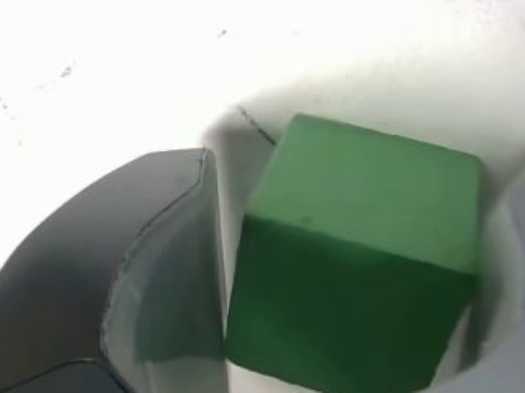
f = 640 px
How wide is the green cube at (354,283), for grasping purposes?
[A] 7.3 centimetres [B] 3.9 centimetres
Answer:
[B] 3.9 centimetres
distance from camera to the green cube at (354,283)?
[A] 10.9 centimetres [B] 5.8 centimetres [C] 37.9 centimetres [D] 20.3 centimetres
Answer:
[A] 10.9 centimetres
